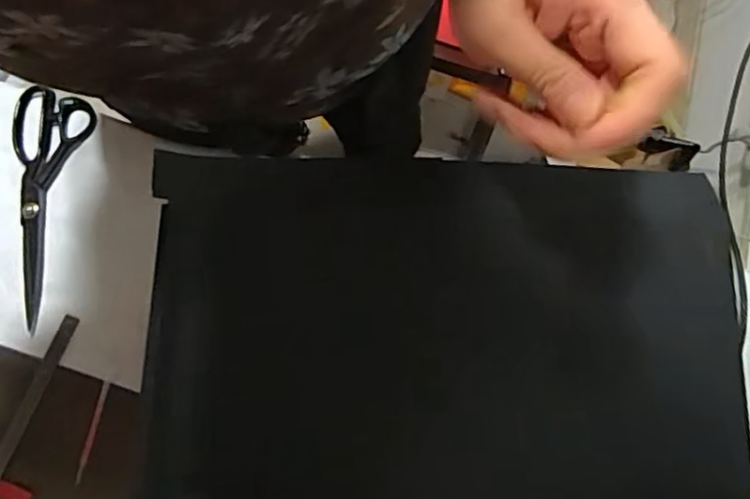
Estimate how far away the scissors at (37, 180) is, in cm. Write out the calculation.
Edges: (92, 106), (25, 327)
Real size across the line of sight ≈ 23.8 cm
Size in pixels = √((92 − 25)² + (327 − 106)²) = 231 px
Focal length ≈ 620 px
Depth = focal length × real size ÷ size in pixels = 620 × 23.8 ÷ 231 = 63.9 cm
